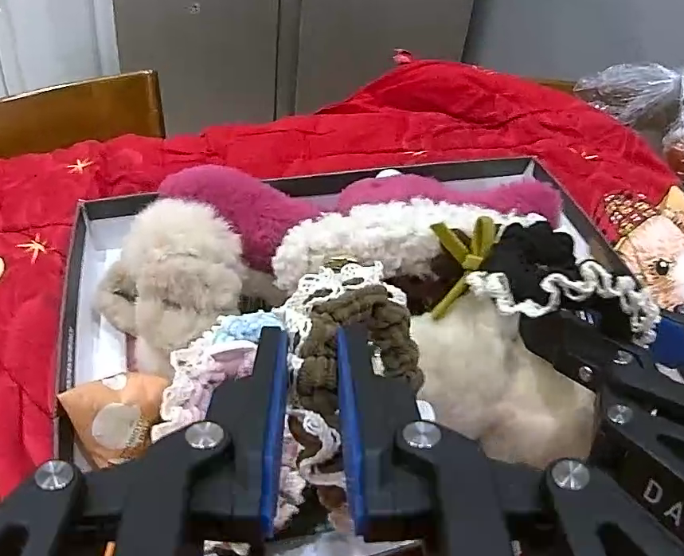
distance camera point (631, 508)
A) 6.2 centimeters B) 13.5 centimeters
A
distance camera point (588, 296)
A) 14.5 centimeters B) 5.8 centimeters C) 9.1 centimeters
A
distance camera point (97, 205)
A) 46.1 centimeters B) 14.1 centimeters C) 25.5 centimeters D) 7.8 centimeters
C
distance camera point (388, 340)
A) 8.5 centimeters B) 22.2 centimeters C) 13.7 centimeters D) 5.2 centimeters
C
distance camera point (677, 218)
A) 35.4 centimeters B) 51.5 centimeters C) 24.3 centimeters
A
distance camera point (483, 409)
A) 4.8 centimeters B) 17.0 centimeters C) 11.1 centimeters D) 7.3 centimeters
B
